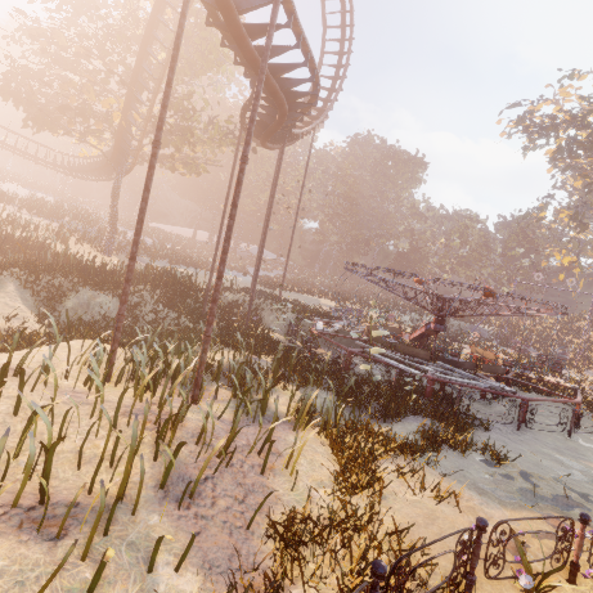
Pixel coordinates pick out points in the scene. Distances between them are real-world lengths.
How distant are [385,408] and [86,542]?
8.79 meters

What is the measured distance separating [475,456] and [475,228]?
7106 cm

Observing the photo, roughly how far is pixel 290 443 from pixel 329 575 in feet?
11.6

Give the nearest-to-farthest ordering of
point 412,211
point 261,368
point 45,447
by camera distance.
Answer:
point 45,447 < point 261,368 < point 412,211

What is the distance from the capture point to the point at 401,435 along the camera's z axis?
32.4ft

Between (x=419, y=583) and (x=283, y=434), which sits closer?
(x=419, y=583)

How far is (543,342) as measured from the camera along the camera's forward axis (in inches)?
1779

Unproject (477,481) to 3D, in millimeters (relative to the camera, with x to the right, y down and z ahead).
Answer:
(3840, 3859, 9036)

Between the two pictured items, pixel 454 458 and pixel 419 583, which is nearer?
pixel 419 583

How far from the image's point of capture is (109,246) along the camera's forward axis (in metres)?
29.1

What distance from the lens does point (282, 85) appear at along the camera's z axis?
1208 cm

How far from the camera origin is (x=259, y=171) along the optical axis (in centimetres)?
7337

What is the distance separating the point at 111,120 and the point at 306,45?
17937mm

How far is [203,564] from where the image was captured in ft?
17.0

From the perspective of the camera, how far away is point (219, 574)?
16.9 feet

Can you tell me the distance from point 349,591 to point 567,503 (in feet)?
21.4

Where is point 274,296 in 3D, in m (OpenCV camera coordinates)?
(-1.50, -0.13, 28.78)

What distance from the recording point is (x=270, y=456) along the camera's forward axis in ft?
27.1

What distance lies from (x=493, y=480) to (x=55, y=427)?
8651mm

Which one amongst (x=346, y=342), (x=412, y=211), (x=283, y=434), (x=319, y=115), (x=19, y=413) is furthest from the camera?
(x=412, y=211)

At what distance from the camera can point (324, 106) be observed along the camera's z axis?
28.1 metres

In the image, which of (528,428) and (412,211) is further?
(412,211)

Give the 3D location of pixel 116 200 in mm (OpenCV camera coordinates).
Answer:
(-12859, -7013, 29076)
